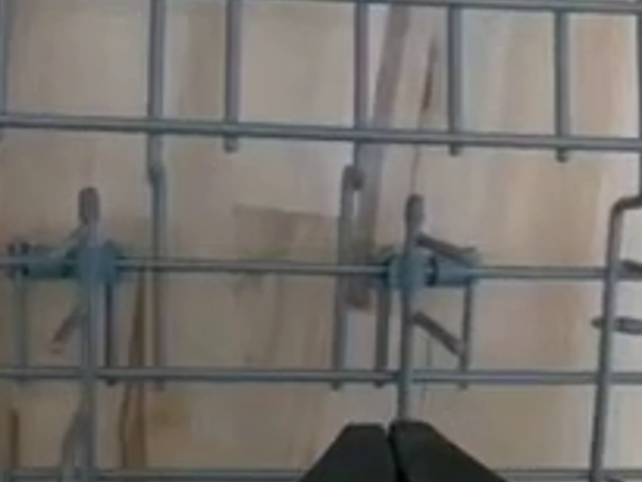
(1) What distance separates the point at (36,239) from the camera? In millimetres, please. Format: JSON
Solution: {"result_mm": 327}
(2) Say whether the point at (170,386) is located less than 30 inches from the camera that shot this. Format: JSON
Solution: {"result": true}
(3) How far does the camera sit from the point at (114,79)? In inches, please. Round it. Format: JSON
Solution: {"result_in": 13}
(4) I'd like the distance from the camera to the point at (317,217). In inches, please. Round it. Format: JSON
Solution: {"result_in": 14}
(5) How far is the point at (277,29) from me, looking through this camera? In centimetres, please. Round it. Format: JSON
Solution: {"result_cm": 34}
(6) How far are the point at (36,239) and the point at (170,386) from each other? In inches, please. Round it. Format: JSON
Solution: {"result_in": 3}
